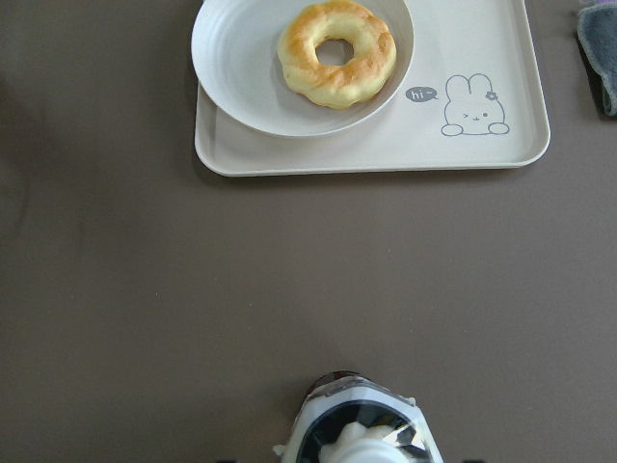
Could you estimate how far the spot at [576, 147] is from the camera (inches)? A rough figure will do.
approx. 15 in
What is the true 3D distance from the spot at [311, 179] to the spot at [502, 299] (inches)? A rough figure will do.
approx. 7 in
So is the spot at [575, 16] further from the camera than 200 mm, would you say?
yes
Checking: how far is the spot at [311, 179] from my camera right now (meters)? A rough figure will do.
approx. 0.39 m
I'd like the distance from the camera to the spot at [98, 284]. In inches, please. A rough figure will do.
approx. 14 in
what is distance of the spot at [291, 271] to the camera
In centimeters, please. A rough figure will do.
approx. 37 cm
